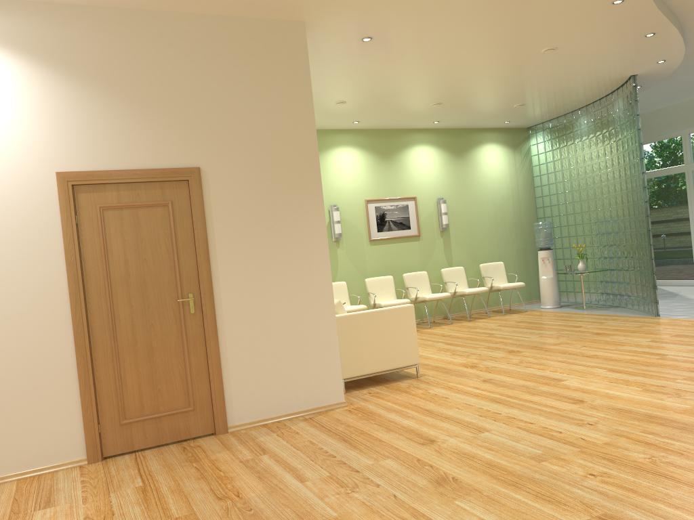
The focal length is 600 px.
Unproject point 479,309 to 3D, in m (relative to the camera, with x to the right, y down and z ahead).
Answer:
(2.40, 0.89, 10.88)

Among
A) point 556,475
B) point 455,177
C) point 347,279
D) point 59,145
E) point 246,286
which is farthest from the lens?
point 455,177

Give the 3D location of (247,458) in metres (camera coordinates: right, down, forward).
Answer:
(-0.68, 1.36, 4.11)

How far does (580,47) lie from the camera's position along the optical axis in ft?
22.2

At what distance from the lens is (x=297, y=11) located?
495 centimetres

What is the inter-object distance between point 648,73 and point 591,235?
9.55 ft

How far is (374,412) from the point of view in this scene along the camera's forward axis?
195 inches

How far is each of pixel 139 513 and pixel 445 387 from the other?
300 centimetres

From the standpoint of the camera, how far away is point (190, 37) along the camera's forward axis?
187 inches

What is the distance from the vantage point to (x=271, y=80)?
5034 mm

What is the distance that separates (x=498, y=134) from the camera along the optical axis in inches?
441

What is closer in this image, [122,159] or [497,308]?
[122,159]

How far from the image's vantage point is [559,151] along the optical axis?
1079cm

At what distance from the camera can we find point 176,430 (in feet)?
15.2

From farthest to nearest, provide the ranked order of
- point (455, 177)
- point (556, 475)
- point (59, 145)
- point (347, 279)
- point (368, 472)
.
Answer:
1. point (455, 177)
2. point (347, 279)
3. point (59, 145)
4. point (368, 472)
5. point (556, 475)

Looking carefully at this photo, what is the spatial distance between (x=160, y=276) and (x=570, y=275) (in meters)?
8.30

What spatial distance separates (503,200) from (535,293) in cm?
190

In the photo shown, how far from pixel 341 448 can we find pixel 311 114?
9.09ft

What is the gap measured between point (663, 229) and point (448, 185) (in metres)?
4.80

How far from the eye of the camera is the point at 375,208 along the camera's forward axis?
1005cm

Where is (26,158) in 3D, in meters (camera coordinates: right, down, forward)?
(-2.26, -0.72, 4.25)

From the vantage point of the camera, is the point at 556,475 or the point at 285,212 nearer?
the point at 556,475

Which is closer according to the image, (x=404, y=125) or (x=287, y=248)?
(x=287, y=248)
